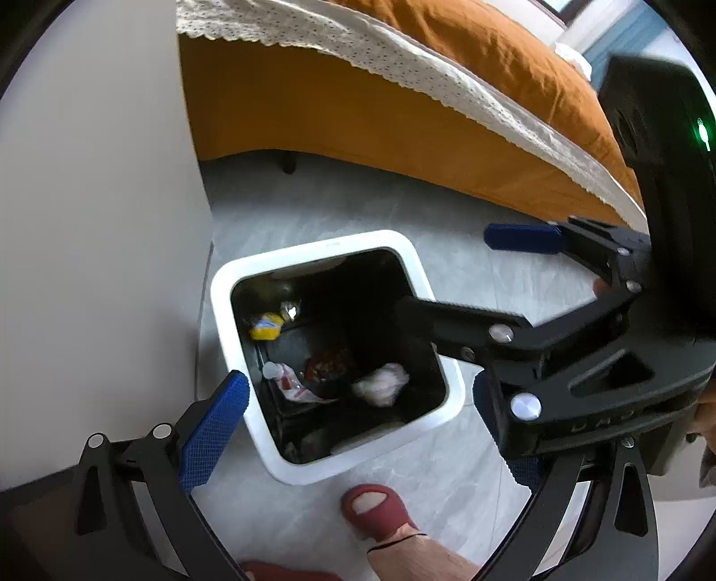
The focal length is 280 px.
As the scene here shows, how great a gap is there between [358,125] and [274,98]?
148 mm

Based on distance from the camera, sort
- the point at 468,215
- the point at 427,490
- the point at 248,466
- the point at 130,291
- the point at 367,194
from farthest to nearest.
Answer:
1. the point at 468,215
2. the point at 367,194
3. the point at 427,490
4. the point at 248,466
5. the point at 130,291

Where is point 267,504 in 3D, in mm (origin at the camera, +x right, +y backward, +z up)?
(-177, -417, -411)

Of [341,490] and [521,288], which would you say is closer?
[341,490]

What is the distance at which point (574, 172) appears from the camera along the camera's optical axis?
15.72 inches

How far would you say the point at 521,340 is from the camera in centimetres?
7.5

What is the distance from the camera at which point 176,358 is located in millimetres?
303

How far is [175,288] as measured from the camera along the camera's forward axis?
0.29 metres

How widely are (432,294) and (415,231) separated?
452 mm

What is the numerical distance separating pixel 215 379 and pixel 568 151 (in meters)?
0.81

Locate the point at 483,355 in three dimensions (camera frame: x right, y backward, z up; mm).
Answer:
(42, -83, -19)

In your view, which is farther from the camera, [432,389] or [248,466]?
[248,466]

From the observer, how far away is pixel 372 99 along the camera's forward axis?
336mm

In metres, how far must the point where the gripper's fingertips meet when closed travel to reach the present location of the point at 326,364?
0.37

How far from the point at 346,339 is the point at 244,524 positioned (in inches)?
17.94

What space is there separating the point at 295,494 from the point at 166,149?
1.949 feet

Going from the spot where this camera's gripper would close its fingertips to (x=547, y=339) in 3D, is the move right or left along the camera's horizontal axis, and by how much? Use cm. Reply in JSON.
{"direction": "right", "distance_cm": 6.0}

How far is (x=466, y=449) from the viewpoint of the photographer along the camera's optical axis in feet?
1.85

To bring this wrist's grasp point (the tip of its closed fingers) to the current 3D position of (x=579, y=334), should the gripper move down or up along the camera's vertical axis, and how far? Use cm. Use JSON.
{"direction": "up", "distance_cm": 2.3}

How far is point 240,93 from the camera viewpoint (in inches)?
11.87

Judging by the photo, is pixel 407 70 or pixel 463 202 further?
pixel 463 202

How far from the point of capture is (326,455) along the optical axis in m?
0.23

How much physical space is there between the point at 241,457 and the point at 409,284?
0.45 metres

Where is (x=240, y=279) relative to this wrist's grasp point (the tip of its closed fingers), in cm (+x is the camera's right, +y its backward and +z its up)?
(-10.4, -10.1, 5.2)

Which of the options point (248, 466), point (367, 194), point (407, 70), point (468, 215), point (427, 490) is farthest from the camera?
point (468, 215)

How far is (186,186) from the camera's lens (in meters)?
0.27

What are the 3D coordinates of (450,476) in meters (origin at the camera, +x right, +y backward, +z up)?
(0.226, -0.534, -0.426)
